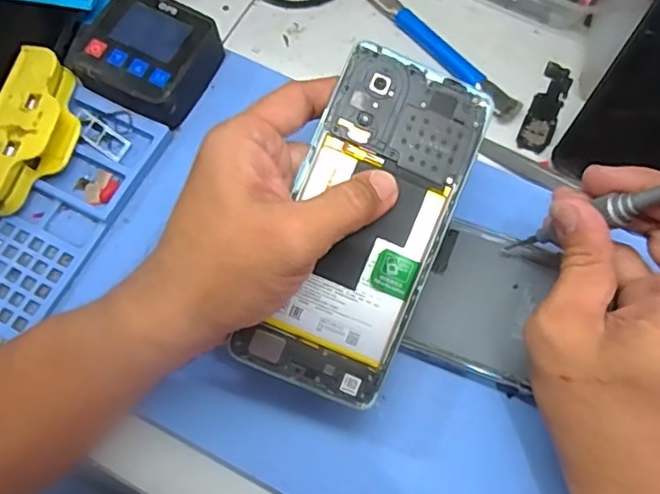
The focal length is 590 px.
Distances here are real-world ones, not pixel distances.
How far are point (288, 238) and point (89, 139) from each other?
19.3 cm

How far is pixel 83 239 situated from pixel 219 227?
139 mm

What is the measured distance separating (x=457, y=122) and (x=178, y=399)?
199mm

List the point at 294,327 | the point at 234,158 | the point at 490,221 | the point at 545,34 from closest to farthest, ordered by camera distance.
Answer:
the point at 234,158, the point at 294,327, the point at 490,221, the point at 545,34

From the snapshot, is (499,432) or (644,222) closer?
(644,222)

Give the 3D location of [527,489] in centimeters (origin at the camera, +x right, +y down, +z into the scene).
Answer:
(9.8, 12.1, 29.4)

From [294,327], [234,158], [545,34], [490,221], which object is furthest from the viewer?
[545,34]

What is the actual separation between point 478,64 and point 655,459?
26.8 cm

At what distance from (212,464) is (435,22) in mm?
315

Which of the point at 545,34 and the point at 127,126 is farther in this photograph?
the point at 545,34

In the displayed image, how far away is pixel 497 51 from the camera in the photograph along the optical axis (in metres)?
0.401

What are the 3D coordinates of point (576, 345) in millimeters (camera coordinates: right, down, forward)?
(97, 39, 234)

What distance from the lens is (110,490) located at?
0.506 metres

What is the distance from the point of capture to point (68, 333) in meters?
0.259

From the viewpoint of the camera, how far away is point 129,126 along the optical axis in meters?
0.361

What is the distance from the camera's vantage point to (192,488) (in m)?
0.308

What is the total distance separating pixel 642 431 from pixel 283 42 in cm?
31.6

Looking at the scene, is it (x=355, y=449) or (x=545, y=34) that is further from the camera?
(x=545, y=34)

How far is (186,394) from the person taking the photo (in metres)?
0.309

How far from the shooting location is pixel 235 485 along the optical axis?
31.3 centimetres

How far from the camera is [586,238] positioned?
259 mm

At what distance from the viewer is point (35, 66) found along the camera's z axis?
1.131 ft

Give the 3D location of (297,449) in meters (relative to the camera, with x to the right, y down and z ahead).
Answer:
(-0.017, 0.104, 0.305)
